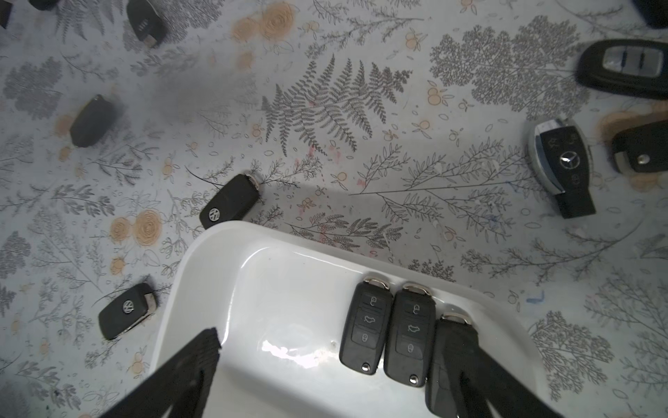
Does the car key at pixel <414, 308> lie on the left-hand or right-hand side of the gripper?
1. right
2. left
1
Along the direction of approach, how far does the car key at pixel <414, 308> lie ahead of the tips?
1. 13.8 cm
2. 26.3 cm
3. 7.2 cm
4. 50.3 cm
3
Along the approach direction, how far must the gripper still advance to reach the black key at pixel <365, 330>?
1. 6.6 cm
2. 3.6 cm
1
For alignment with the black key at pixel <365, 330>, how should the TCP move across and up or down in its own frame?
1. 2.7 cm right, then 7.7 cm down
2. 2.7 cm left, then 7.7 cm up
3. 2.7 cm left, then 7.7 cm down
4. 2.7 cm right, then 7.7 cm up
1
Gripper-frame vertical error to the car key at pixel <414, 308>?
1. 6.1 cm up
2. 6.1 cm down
2
